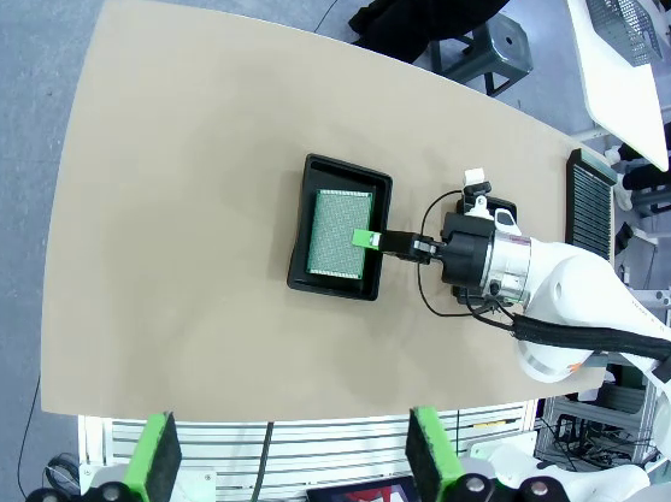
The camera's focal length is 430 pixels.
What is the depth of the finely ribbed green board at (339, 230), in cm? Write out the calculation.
Actual size ≈ 12.7 cm
Edges: (334, 276), (345, 191)
Size in the image = √((345 - 334)² + (276 - 191)²) = 86 px
Depth = focal length × actual size / size in the image = 430 × 12.7 / 86 = 63.5 cm
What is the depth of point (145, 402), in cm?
54.0
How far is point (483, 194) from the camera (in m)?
0.523
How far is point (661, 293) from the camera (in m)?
1.336
